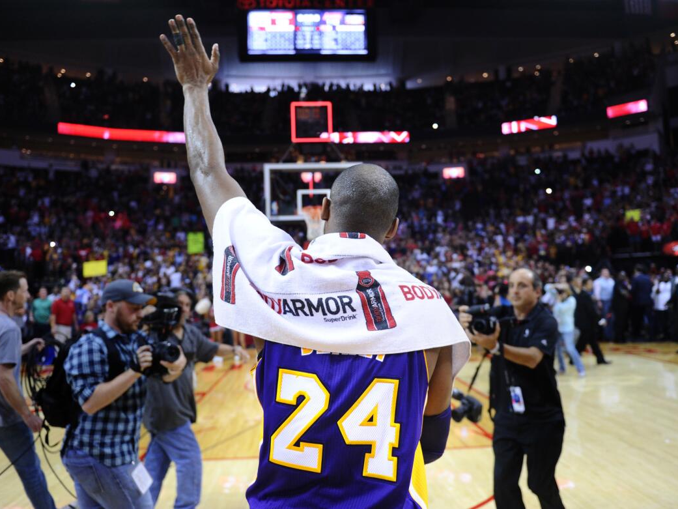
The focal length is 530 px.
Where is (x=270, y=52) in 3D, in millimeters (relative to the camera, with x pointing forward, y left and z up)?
(12614, 1618, 4777)

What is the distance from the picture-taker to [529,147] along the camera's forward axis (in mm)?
30808

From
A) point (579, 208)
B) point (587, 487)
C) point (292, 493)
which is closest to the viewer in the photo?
point (292, 493)

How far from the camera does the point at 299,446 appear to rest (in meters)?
1.26

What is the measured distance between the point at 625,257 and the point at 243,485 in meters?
17.6

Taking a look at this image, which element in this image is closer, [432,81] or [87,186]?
[87,186]

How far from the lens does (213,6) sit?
2123 cm

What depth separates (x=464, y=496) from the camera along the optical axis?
4871 millimetres

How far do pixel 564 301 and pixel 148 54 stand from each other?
26205 millimetres

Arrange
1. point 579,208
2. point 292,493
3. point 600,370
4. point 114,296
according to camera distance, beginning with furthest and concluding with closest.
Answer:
point 579,208 → point 600,370 → point 114,296 → point 292,493

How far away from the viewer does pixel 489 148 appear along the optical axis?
3212 cm

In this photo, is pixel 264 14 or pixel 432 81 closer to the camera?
pixel 264 14

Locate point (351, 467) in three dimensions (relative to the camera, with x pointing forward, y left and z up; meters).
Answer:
(1.25, -0.03, -0.50)

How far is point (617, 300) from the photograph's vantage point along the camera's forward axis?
14504 millimetres

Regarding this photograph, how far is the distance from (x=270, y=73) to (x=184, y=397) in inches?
1133

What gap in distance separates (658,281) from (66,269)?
18092 millimetres

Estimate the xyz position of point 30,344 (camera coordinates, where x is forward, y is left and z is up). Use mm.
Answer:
(3996, 2316, -676)

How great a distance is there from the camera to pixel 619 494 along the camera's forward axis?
4.81 metres

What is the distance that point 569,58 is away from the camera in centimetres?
2993

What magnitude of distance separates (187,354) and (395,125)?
86.7ft

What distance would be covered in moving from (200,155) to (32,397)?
2.77m

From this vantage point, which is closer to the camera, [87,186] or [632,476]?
[632,476]

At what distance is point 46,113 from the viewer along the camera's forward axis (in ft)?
85.9
